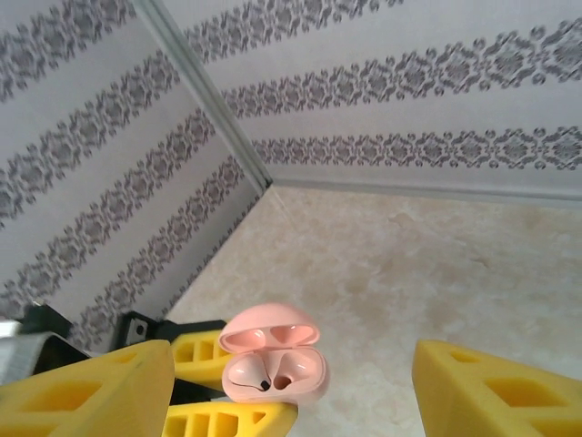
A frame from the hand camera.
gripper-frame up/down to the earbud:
Down 57mm.
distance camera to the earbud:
159mm.
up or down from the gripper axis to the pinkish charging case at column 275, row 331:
Down.
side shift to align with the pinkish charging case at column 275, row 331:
Left 7mm.
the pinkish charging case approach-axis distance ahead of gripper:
57mm.
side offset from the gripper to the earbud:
Left 19mm.
